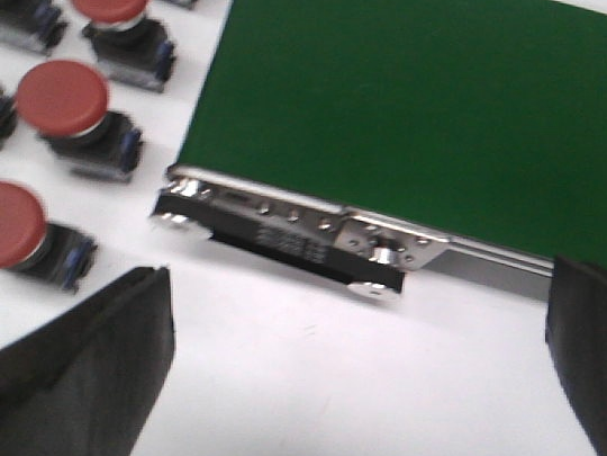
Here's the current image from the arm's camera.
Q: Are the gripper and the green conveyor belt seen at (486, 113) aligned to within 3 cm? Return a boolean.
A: False
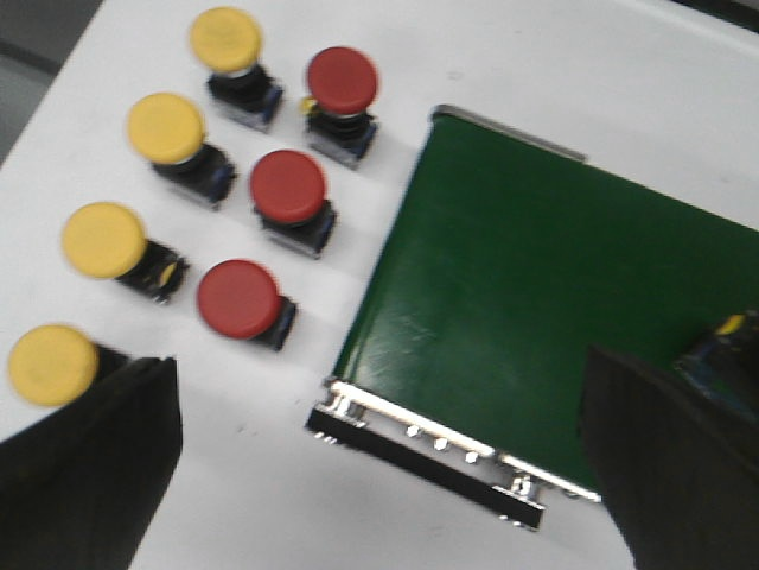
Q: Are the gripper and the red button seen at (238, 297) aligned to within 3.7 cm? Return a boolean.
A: False
